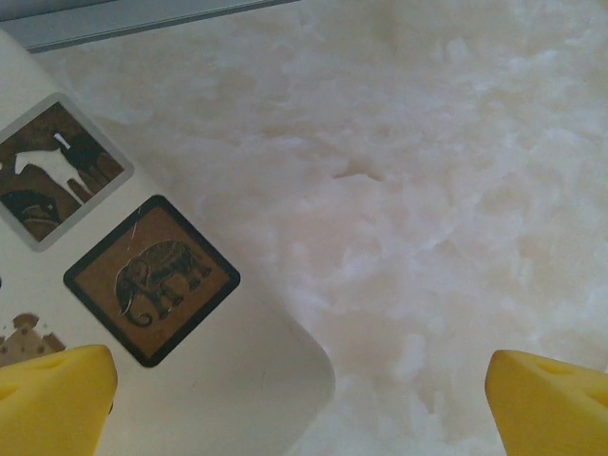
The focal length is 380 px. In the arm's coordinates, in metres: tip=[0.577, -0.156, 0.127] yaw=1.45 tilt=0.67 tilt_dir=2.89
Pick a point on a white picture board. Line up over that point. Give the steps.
White picture board: at (228, 370)
Where the gripper would land: (294, 357)
Gap right in the picture ~ -0.020 m
Gap up in the picture ~ -0.003 m
Picture right, in the arm's axes = (cos(yaw), sin(yaw)) = (cos(1.45), sin(1.45)) = (0.121, 0.993)
Picture up, in the arm's axes = (-sin(yaw), cos(yaw)) = (-0.993, 0.121)
Move = gap right * picture right + gap up * picture up = -0.020 * (0.121, 0.993) + (-0.003) * (-0.993, 0.121) = (0.001, -0.020) m
Goal = tip + move = (0.577, -0.156) + (0.001, -0.020) = (0.578, -0.176) m
Distance to move = sqrt(0.001**2 + (-0.020)**2) = 0.02002 m
Lined up before moving (within 0.02 m)? 0.02002 >= 0.02, so no
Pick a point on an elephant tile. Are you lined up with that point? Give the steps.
Elephant tile: at (152, 277)
Where the gripper would land: (294, 357)
Gap right in the picture ~ -0.043 m
Gap up in the picture ~ 0.023 m
Picture right, in the arm's axes = (cos(yaw), sin(yaw)) = (cos(1.45), sin(1.45)) = (0.121, 0.993)
Picture up, in the arm's axes = (-sin(yaw), cos(yaw)) = (-0.993, 0.121)
Move = gap right * picture right + gap up * picture up = -0.043 * (0.121, 0.993) + 0.023 * (-0.993, 0.121) = (-0.028, -0.040) m
Goal = tip + move = (0.577, -0.156) + (-0.028, -0.040) = (0.549, -0.196) m
Distance to move = sqrt((-0.028)**2 + (-0.040)**2) = 0.049 m
Lined up (within 0.02 m)? 0.049 >= 0.02, so no
